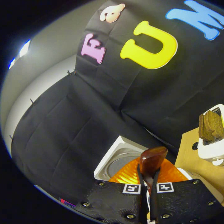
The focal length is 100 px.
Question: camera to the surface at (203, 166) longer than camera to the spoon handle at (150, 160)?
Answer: Yep.

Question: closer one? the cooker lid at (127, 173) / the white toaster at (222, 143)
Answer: It looks like the cooker lid is nearer.

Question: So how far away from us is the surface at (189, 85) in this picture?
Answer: The surface at (189, 85) sits about 39.4 centimeters away.

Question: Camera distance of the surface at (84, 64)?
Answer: 79.1 centimeters or so.

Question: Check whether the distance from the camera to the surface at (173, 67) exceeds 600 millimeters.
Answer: Nope.

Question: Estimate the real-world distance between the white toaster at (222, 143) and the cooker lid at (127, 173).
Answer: 26.6 centimeters or so.

